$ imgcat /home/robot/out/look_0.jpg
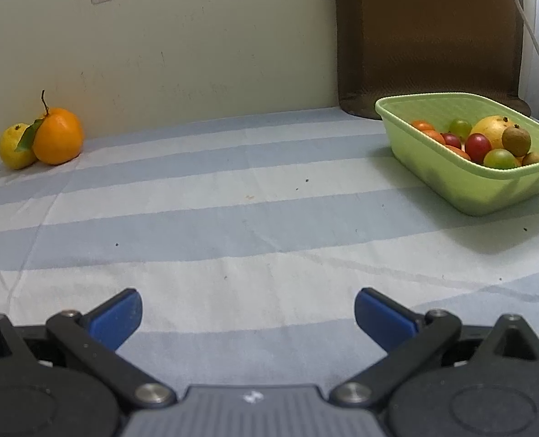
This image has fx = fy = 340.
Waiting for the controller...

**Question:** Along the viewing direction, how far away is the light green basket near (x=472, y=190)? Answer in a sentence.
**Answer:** From the lens, the light green basket near (x=472, y=190) is about 226 mm away.

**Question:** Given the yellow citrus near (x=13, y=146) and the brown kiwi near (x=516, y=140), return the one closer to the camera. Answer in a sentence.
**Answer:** Weighing the yellow citrus near (x=13, y=146) against the brown kiwi near (x=516, y=140) for camera distance, the nearer is the brown kiwi.

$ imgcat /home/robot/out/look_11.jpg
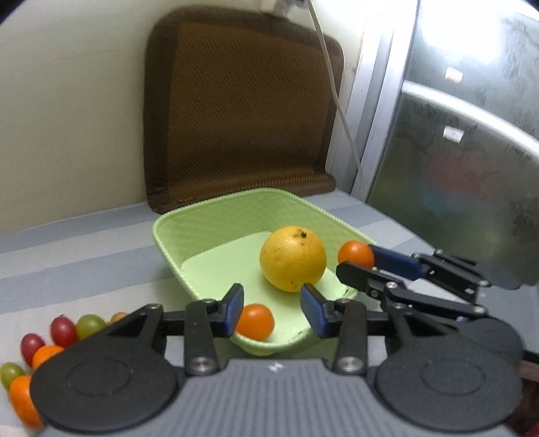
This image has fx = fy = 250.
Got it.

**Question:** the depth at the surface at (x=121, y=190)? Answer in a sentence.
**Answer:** The depth of the surface at (x=121, y=190) is 330 mm.

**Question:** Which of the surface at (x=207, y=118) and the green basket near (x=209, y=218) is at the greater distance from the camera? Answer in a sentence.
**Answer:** In terms of distance to the camera, between the surface at (x=207, y=118) and the green basket near (x=209, y=218) the larger belongs to the surface at (x=207, y=118).

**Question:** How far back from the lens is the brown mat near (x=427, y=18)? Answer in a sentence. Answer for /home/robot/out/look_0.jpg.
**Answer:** The camera is separated from the brown mat near (x=427, y=18) by 402 mm.

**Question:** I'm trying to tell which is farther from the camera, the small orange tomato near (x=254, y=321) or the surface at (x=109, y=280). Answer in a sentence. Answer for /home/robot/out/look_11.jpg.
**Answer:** Between the surface at (x=109, y=280) and the small orange tomato near (x=254, y=321), the one that lies farther from the camera is the surface at (x=109, y=280).

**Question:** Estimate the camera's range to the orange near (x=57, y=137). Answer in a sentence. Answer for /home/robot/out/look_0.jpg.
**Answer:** The estimated depth of the orange near (x=57, y=137) from the camera is 374 mm.

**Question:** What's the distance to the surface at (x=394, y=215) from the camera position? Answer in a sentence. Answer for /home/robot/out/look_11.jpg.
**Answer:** The camera depth at the surface at (x=394, y=215) is 513 mm.

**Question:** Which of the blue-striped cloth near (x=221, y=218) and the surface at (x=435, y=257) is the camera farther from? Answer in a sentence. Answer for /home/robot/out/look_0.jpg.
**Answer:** Depth comparison of the blue-striped cloth near (x=221, y=218) and the surface at (x=435, y=257): the farther is the blue-striped cloth near (x=221, y=218).

